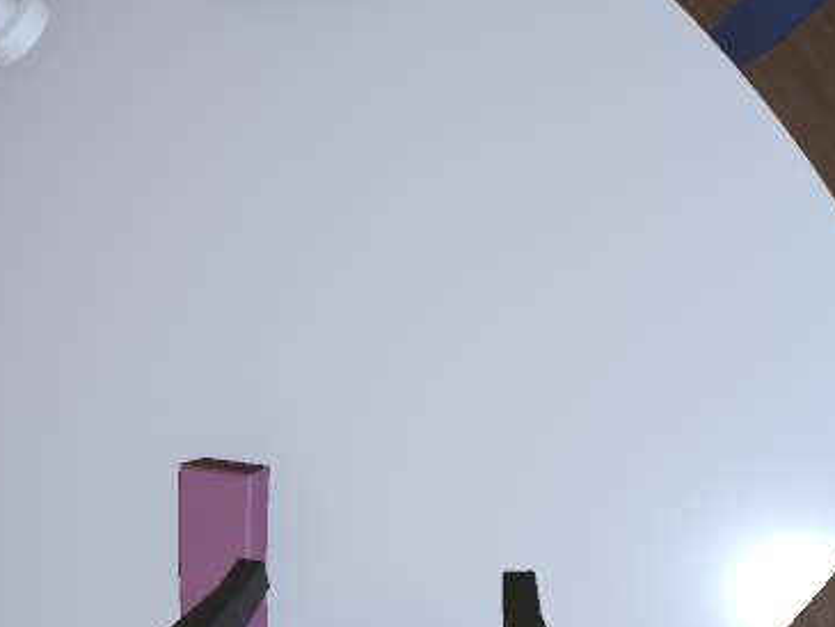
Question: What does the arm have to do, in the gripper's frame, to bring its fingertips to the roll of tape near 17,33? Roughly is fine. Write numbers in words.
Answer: left: eight inches, then up: eight inches, then forward: three inches

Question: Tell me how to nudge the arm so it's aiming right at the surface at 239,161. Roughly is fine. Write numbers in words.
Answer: left: three inches, then up: five inches

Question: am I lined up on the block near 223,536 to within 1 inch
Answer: no

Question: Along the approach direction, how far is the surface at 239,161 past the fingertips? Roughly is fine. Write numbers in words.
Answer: four inches

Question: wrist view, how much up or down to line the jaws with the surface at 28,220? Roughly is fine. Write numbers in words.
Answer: up: four inches

